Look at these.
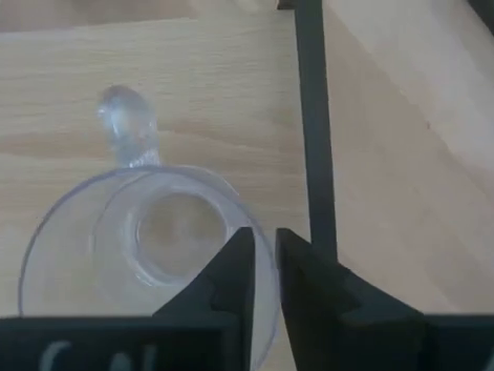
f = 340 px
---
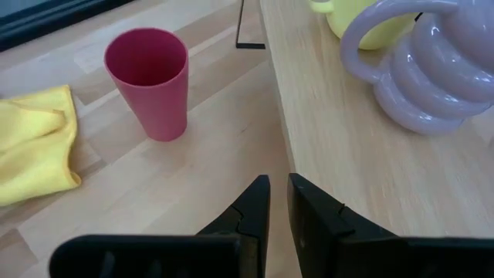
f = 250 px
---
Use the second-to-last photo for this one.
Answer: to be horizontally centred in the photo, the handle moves right.
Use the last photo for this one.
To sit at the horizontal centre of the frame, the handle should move left.
